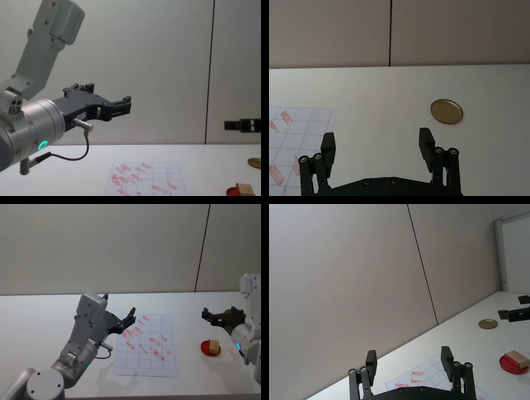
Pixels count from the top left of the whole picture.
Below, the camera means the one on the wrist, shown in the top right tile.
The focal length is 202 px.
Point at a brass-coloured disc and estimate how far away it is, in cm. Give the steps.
Location: (447, 110)
Opposite edges: (430, 111), (462, 111)
Apparent size = 462 - 430 = 32 px
Actual size ~ 6.3 cm
Distance from the camera = focal length * actual size / apparent size = 202 * 6.3 / 32 = 39.8 cm
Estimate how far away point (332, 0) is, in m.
0.403
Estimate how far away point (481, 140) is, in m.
0.358
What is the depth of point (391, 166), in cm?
33.2
